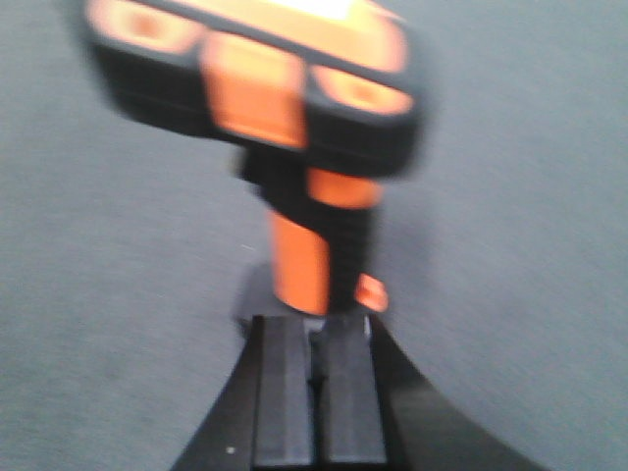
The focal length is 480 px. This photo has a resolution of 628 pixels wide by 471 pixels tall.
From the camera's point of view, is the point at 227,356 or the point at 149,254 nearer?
the point at 227,356

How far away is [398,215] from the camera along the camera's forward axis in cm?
31.9

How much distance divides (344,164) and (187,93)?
0.163ft

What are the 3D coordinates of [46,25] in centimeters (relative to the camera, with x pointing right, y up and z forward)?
(-27.7, 20.5, 51.0)

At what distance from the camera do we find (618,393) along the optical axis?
239mm

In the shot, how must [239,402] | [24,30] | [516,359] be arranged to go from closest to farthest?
1. [239,402]
2. [516,359]
3. [24,30]

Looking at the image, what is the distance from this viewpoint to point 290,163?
17.2 cm

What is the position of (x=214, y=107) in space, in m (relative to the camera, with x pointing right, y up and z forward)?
(-0.028, 0.032, 0.137)

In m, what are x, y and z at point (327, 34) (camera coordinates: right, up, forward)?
(0.004, 0.053, 0.139)

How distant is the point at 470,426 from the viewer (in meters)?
0.07

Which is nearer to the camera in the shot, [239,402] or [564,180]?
[239,402]

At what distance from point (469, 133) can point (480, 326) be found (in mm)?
170

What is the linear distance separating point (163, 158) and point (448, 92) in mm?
240

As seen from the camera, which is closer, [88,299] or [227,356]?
[227,356]

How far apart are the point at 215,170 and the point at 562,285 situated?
23.7cm

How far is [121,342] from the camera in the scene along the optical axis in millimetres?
260

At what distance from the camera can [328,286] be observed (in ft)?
0.72

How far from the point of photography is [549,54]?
1.481ft

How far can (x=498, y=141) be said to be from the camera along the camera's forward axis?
36.9cm

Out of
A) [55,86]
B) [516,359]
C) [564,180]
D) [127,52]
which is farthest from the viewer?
[55,86]

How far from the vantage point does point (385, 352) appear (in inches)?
3.83

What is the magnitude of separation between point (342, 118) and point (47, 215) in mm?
263

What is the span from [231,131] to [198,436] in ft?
0.29
